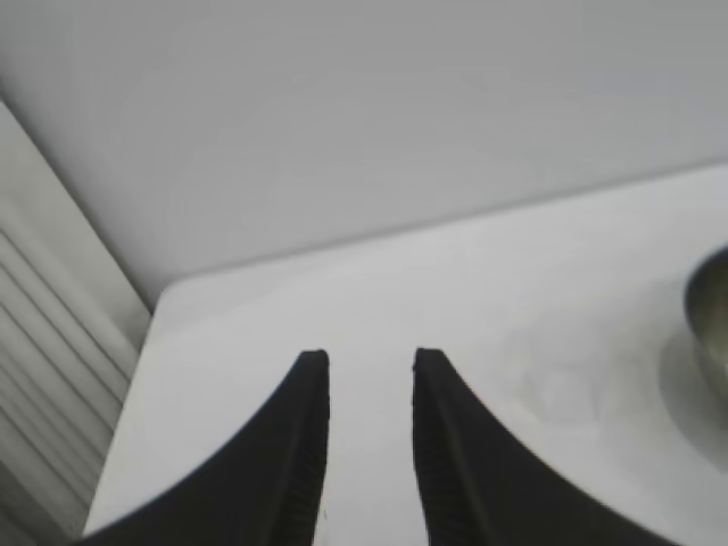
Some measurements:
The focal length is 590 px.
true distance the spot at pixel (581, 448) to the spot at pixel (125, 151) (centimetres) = 53.5
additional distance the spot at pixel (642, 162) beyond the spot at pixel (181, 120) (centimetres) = 10.3
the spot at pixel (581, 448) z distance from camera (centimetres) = 45.5
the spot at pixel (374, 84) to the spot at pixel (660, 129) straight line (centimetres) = 35.1
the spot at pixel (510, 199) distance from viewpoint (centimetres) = 72.9
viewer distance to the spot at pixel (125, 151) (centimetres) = 64.1
